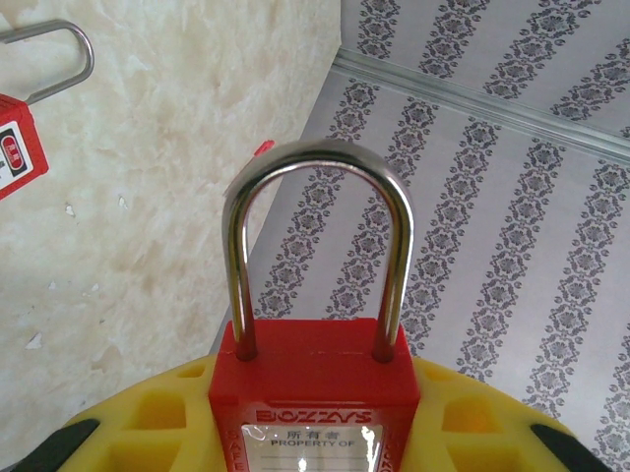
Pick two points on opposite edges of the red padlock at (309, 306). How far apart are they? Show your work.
True size ~ 3.1 cm
Opposite edges: (231, 306), (400, 306)
Size in pixels = 400 - 231 = 169 px
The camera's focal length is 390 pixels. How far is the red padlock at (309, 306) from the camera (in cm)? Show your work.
Depth = focal length * true size / size in pixels = 390 * 3.1 / 169 = 7.2 cm
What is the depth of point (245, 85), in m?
0.439
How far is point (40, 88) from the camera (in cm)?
20.1
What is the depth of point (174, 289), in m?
0.461
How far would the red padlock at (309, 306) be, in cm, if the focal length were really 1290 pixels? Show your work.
Depth = focal length * true size / size in pixels = 1290 * 3.1 / 169 = 23.7 cm
